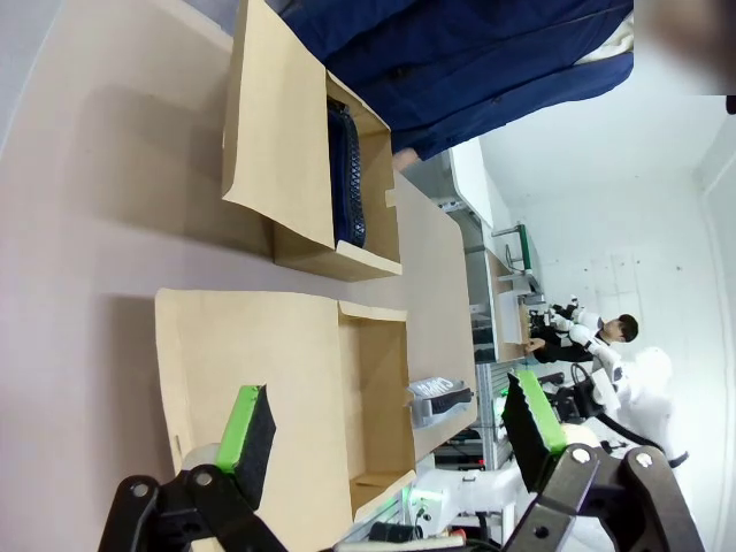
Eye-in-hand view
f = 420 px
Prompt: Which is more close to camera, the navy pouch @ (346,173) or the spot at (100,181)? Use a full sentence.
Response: Between the navy pouch @ (346,173) and the spot at (100,181), the one closer to the camera is the spot at (100,181).

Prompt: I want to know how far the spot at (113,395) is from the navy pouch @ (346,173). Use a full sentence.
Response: The navy pouch @ (346,173) lies at a distance from the spot at (113,395) of about 13.6 inches.

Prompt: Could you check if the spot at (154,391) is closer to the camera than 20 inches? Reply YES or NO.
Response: YES

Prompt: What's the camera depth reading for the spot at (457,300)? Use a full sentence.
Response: The depth at the spot at (457,300) is 43.2 inches.

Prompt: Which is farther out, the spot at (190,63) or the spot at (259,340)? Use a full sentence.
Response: Comparing the spot at (259,340) and the spot at (190,63), the more distant object is the spot at (190,63).

